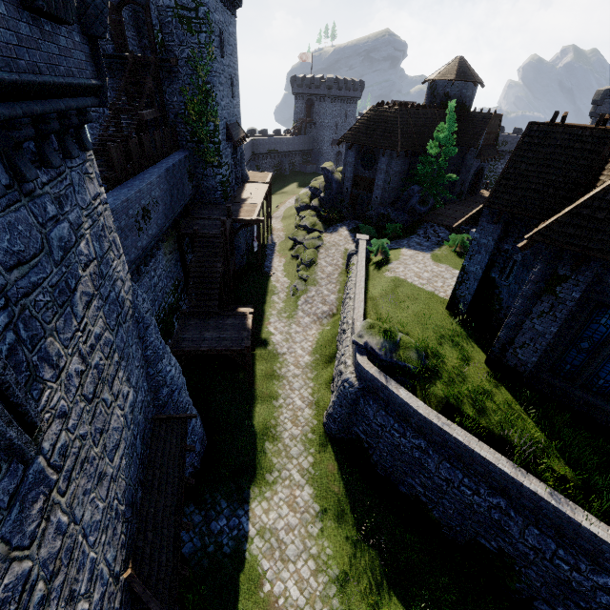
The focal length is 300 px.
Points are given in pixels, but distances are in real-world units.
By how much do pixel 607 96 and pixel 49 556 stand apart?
67.1m

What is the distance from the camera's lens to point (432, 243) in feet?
84.0

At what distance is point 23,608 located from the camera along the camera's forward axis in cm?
390

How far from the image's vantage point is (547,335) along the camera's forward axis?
37.4 feet

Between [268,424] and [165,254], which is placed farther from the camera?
[165,254]

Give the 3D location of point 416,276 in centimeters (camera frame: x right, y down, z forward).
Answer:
(738, -187, 2027)

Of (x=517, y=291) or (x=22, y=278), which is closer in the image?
(x=22, y=278)

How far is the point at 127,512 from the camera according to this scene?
7.55 metres

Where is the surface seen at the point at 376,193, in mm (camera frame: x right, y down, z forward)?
(7255, -11291, 30750)

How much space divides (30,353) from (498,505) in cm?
1318

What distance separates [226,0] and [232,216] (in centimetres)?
1644

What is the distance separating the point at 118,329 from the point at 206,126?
20262mm

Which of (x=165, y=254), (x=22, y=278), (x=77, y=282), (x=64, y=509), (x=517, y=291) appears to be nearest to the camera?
(x=22, y=278)

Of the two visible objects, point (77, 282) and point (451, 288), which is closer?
point (77, 282)

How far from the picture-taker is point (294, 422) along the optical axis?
16.1m

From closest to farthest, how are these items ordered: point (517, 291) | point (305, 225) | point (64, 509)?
point (64, 509) → point (517, 291) → point (305, 225)

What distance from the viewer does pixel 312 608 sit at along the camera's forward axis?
1043cm

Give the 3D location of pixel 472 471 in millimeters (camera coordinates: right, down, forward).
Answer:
(5866, 5832, 10695)

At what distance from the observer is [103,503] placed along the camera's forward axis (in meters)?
6.36

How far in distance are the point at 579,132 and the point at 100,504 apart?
19.5 meters

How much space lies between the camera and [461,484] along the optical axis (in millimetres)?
10594

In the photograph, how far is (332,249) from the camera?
2923 centimetres

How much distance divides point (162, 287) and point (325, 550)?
15628mm
